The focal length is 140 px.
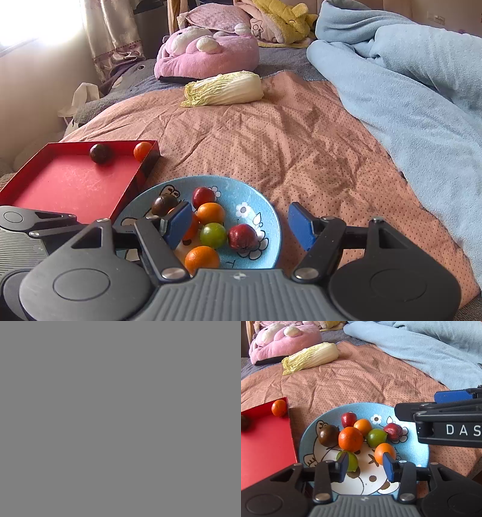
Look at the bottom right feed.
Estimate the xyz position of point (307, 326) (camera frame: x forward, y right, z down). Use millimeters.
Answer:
(536, -252, -429)

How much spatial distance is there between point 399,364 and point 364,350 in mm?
147

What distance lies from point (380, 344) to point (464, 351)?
357 mm

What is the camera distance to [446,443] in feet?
0.265

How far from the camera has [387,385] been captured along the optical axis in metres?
0.372

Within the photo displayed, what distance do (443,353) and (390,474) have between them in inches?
17.72

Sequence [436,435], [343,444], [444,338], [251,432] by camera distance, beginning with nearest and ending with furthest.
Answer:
[436,435] → [343,444] → [251,432] → [444,338]

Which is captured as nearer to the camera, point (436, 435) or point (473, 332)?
point (436, 435)

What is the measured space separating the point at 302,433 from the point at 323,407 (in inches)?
3.29

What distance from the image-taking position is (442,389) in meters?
0.365

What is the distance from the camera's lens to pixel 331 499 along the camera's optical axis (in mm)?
59

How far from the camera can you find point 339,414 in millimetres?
283

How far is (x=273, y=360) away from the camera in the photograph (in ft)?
1.646

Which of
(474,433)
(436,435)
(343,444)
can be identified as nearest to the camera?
(474,433)

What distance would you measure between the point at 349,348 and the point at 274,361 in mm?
329

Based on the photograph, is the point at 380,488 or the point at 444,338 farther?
the point at 444,338

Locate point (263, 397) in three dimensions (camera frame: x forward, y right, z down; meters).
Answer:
(0.345, -0.283, -0.064)

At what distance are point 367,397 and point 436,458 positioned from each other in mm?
198

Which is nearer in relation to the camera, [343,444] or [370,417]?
[343,444]

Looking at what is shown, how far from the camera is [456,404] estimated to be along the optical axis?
8.2 centimetres

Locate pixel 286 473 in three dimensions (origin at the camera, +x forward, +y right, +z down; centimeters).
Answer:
(8.2, -5.0, 3.6)

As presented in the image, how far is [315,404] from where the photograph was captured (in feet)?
1.068

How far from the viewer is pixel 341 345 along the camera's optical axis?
1.854 feet
